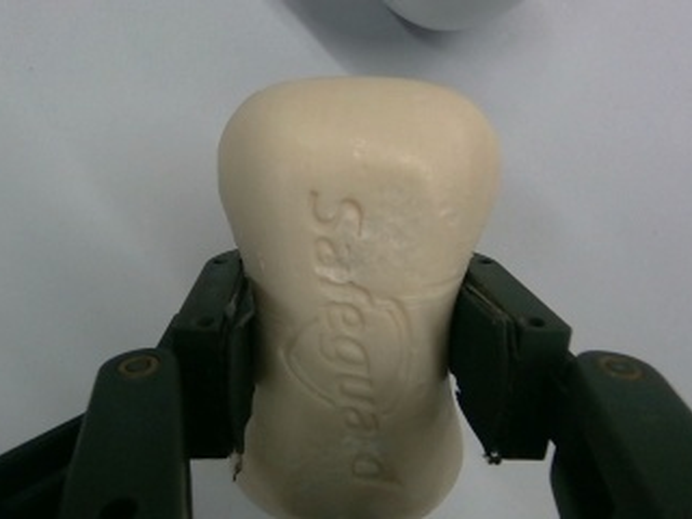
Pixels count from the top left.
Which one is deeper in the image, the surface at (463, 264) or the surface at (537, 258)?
the surface at (537, 258)
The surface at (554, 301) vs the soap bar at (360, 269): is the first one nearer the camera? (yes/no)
no
